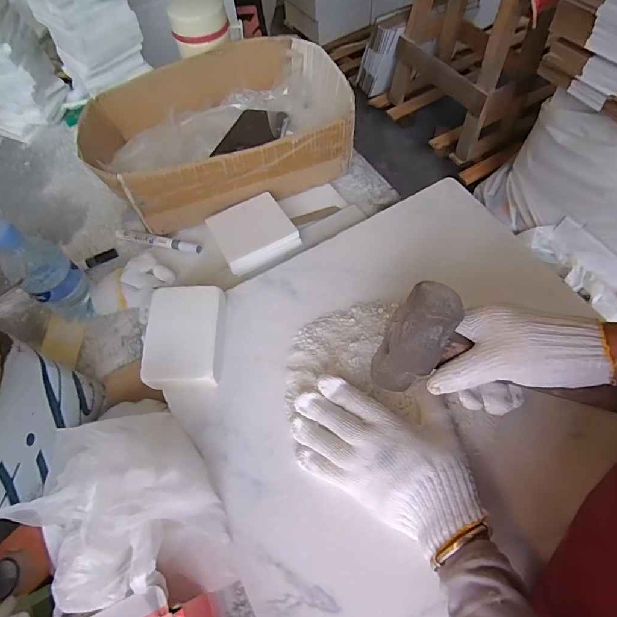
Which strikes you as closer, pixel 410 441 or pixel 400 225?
pixel 410 441

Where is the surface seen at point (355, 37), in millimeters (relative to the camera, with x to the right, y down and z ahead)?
(230, -1337, 1936)

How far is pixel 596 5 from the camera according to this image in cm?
86.0

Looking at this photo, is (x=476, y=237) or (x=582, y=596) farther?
(x=476, y=237)

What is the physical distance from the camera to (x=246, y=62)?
626 millimetres

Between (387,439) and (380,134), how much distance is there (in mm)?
1595

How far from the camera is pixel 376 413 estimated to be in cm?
36.4

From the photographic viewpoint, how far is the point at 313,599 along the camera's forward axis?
34.0cm

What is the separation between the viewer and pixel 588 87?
3.204 feet

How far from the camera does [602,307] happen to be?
1.190 metres

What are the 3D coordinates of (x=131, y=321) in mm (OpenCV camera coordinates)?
(-236, 17, 523)

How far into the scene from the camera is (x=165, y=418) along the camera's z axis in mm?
398

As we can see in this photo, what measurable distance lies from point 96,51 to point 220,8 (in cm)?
19.7

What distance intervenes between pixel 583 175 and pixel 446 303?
3.743 feet

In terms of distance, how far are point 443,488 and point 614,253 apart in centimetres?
120.6

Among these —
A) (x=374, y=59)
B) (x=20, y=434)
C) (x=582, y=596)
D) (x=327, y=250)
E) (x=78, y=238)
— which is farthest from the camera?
(x=374, y=59)

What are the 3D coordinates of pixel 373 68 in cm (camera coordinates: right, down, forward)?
(26.7, -98.8, 162.1)

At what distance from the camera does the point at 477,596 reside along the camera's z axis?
27.5 centimetres

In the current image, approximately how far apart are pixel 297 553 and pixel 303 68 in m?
0.665

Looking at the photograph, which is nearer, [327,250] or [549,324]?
[549,324]

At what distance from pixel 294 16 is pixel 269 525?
2248mm

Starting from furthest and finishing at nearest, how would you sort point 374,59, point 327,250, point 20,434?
1. point 374,59
2. point 327,250
3. point 20,434

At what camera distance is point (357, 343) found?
42.7 centimetres
